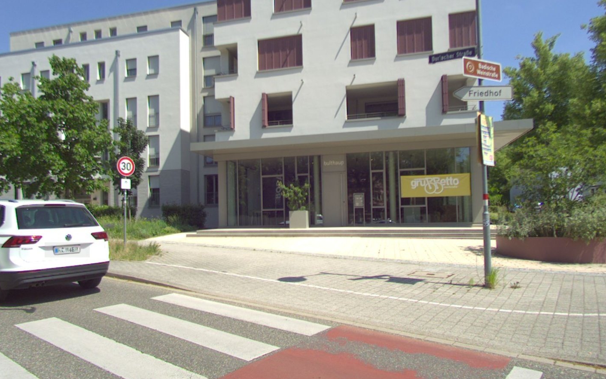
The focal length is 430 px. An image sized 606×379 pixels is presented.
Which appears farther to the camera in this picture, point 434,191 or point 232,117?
point 232,117

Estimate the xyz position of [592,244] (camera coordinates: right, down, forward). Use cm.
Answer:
(674, 126, 1056)

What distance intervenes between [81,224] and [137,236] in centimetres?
1333

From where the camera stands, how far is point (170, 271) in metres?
9.33

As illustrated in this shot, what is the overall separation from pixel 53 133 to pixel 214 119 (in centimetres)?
1705

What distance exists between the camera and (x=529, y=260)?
36.3 ft

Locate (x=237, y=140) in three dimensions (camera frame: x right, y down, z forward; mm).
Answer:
(-3441, -2475, 22233)

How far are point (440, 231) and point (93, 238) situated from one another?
44.9 ft

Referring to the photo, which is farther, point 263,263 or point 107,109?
point 107,109

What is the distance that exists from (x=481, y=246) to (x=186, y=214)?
660 inches

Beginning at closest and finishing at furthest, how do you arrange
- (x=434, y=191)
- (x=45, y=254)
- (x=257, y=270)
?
1. (x=45, y=254)
2. (x=257, y=270)
3. (x=434, y=191)

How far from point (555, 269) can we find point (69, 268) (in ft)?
31.8

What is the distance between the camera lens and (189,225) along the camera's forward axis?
25.2 metres

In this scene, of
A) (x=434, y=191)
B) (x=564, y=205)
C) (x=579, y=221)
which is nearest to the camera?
(x=579, y=221)

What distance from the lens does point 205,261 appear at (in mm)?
11215

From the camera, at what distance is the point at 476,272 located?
9.24 m

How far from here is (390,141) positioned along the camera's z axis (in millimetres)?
20611

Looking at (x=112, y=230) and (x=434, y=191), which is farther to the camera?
(x=434, y=191)

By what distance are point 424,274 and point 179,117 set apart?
24940mm

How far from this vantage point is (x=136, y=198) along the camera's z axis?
30.2 m

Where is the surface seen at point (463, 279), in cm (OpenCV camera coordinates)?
(299, 165, 826)

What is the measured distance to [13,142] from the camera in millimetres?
13573

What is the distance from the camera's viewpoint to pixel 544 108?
31872mm
